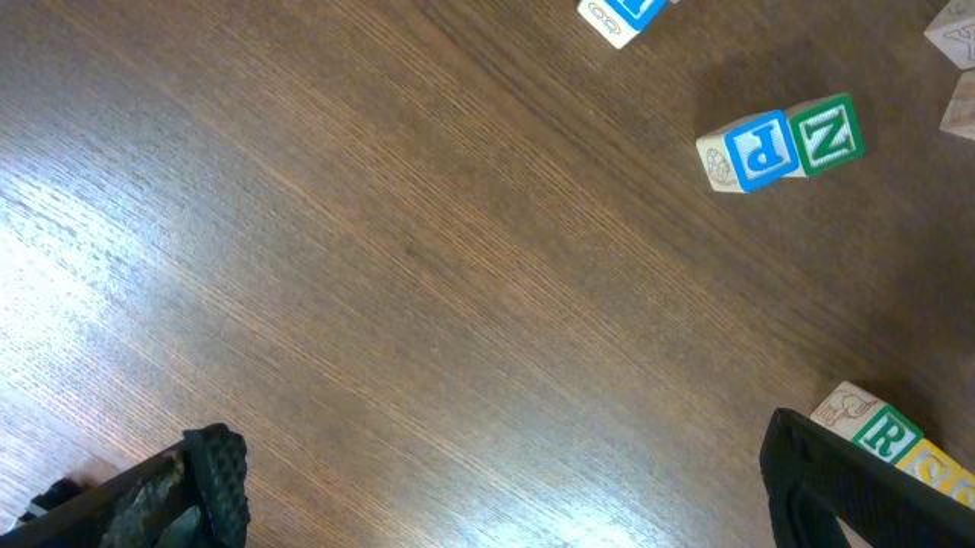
> If the image were wrongly displayed as its mirror image, which way would one look from the plain wooden cube seen at (949, 32) to find the blue-faced cube seen at (747, 151), left or right?
Right
> Would panning the wrist camera slightly left bring the plain wooden cube seen at (949, 32) nearer the image centre?
No
> From the wrist camera's view, if the gripper slides left, is it moving away from or toward the blue-faced cube seen at (747, 151)?
Away from
> Annotating this image, I draw a line starting at the green-and-white-faced small wooden cube seen at (824, 127) and ending at the gripper. Does it head left or right?
Left
